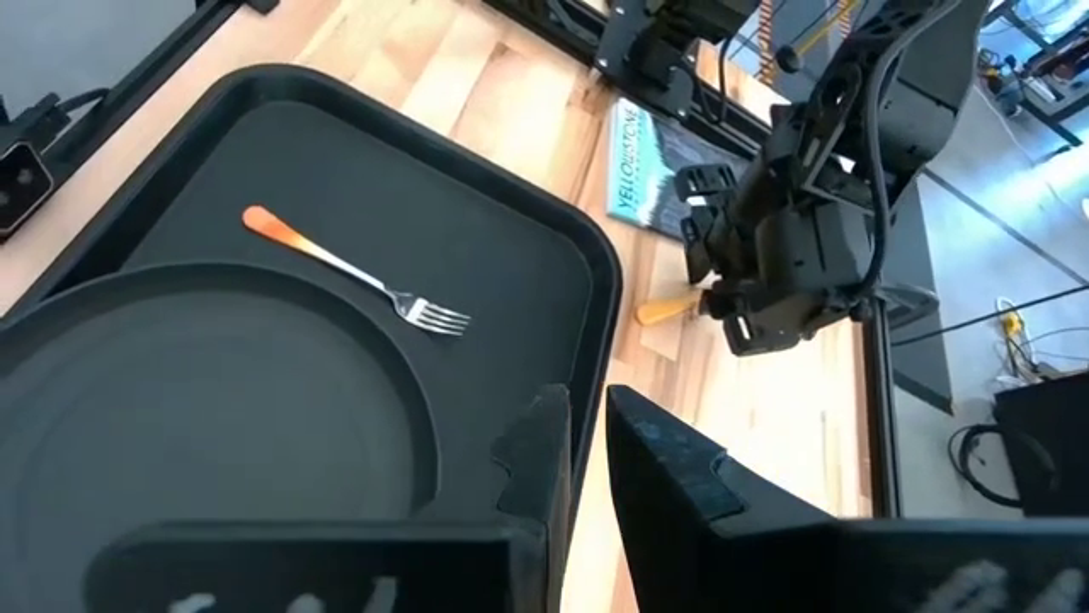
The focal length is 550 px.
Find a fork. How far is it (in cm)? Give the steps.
Position in the image: (433, 317)
Edge pixels: (244, 215), (461, 331)
Apparent span = sqrt((461 - 244)**2 + (331 - 215)**2) = 246 px
Real span ~ 17.5 cm
Depth = focal length * real span / apparent span = 550 * 17.5 / 246 = 39.1 cm
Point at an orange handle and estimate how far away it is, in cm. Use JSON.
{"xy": [655, 312], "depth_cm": 52.1}
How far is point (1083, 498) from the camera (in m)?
1.870
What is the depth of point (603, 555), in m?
0.407
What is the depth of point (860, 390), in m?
0.615
